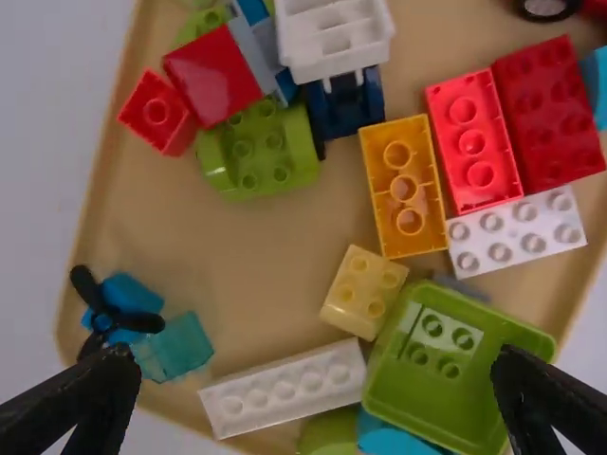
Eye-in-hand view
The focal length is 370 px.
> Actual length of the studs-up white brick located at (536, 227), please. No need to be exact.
64 mm.
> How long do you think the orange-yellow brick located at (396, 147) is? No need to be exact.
64 mm.
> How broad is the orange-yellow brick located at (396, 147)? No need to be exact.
32 mm.
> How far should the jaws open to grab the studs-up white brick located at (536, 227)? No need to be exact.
30 mm.
